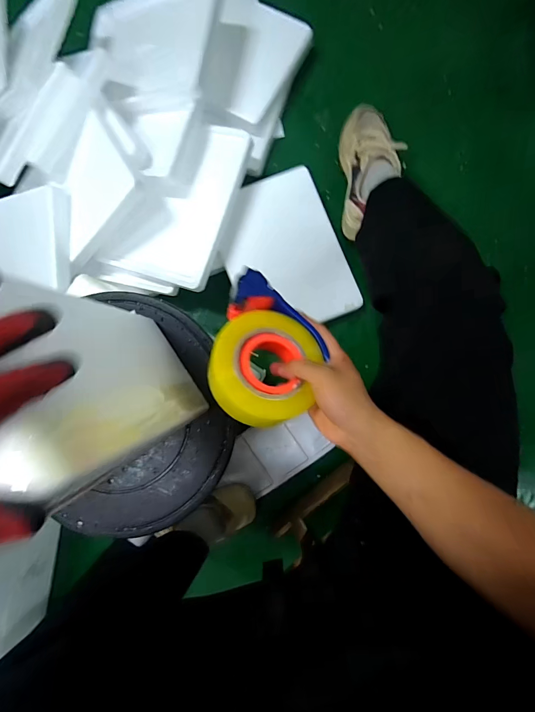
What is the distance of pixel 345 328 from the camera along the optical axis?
793 mm

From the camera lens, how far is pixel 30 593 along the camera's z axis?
75.8 cm

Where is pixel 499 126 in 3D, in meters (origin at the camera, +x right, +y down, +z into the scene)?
(0.513, -0.507, 0.756)

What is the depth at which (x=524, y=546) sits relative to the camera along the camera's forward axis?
1.000 ft

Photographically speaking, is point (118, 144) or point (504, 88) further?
point (504, 88)

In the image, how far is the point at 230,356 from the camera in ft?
1.193

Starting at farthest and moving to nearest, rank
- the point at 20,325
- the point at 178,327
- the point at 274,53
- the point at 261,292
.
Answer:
the point at 274,53
the point at 178,327
the point at 261,292
the point at 20,325

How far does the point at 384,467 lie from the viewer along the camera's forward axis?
13.57 inches

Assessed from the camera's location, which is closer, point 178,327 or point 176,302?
point 178,327

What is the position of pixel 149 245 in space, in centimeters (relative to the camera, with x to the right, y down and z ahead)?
(-26.1, -24.4, 75.7)

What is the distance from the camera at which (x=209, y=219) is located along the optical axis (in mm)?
798

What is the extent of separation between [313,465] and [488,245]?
2.137 ft

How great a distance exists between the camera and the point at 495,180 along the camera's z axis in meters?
0.759

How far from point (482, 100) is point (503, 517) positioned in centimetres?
92.1

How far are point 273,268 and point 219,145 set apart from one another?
290 millimetres

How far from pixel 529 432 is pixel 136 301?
0.914 metres

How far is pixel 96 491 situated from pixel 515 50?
1.244 m

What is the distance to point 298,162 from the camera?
82.2 centimetres

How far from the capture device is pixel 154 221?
728 millimetres

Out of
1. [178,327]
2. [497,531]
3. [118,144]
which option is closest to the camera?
[497,531]

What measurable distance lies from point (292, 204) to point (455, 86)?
504mm

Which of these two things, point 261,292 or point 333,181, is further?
point 333,181

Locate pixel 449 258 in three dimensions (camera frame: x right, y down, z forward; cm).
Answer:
(23.1, -12.3, 43.3)
